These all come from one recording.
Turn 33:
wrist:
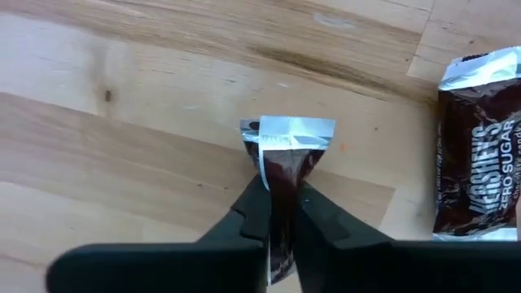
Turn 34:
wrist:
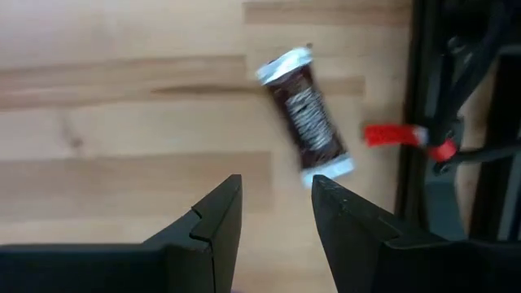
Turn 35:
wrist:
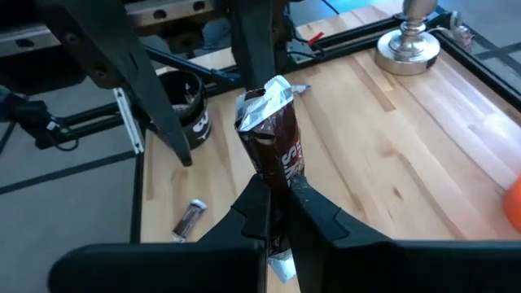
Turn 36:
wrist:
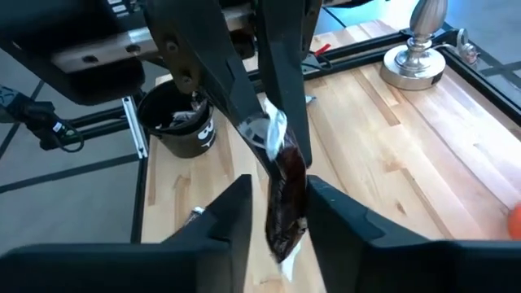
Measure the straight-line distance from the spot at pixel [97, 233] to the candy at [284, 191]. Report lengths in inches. 67.9
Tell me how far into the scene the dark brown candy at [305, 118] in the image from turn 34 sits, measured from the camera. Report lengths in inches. 6.1
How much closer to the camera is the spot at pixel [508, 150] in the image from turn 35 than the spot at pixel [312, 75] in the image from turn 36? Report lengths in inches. 8.6
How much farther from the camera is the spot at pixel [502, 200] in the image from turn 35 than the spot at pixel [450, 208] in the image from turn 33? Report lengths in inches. 11.6
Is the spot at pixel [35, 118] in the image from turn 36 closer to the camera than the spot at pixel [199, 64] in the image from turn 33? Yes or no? No
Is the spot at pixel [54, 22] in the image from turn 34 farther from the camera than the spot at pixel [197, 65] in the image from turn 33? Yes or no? Yes
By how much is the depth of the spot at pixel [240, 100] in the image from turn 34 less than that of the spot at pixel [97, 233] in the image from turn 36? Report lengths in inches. 51.9
